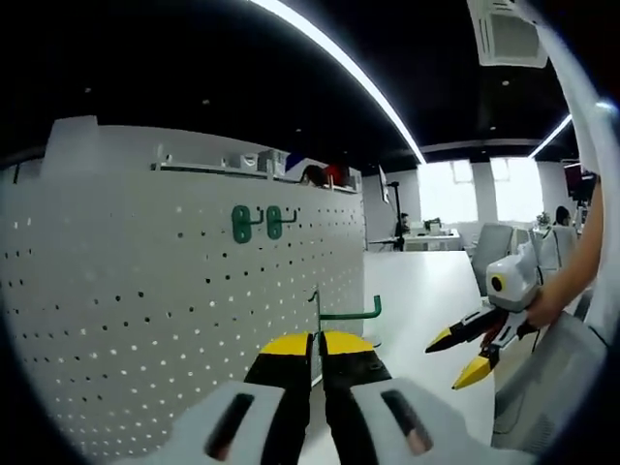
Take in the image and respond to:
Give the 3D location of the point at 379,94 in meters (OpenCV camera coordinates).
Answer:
(0.837, -1.777, 2.018)

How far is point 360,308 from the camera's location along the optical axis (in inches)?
19.00

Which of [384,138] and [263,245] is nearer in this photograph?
[263,245]

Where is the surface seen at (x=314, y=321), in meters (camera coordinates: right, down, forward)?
(0.003, 0.147, 0.336)

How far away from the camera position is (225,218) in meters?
0.216

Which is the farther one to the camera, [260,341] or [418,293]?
[418,293]

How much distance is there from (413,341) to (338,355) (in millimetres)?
488

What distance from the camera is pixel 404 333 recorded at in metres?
0.480

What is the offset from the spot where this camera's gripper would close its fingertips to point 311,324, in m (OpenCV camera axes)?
(0.001, 0.099, 0.205)

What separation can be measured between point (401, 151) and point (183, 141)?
475.0cm

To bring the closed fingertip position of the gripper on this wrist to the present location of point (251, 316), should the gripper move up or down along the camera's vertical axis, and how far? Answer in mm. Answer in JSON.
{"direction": "down", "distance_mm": 50}

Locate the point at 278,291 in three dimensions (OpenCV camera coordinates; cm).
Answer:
(-4.7, 7.6, 27.5)

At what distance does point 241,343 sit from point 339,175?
4.634 meters

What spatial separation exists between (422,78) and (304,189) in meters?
3.245

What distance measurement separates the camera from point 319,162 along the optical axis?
177.66 inches

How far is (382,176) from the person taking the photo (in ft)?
6.532

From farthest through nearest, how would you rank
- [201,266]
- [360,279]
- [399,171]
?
[399,171], [360,279], [201,266]

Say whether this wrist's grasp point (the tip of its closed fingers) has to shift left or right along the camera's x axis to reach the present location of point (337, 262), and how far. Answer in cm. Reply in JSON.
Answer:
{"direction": "right", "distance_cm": 5.2}

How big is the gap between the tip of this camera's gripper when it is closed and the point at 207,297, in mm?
132

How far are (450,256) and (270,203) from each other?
1.637 meters

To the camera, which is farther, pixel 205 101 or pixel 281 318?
pixel 205 101

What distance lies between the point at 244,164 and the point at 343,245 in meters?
2.447

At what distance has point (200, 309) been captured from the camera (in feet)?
0.611

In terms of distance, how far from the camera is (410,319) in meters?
0.555

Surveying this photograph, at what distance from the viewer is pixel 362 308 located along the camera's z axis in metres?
0.490

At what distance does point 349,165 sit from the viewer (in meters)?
5.119

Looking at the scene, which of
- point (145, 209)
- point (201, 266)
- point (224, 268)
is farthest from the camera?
point (224, 268)
